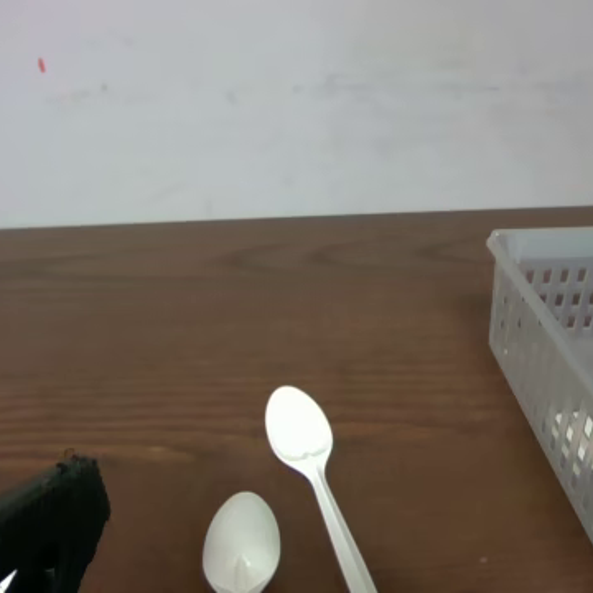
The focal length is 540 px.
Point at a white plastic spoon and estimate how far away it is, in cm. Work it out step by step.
Position in the image: (242, 544)
Edge pixels: (205, 542), (279, 542)
Size in pixels = 279 - 205 = 74 px
Physical size ≈ 3.7 cm
Distance from the camera = focal length · physical size / size in pixels = 540 · 3.7 / 74 = 27.0 cm
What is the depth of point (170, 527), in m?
0.274
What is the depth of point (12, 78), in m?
0.494
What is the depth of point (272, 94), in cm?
52.5
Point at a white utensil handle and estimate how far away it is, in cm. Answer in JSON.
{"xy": [350, 559], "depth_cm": 26.0}
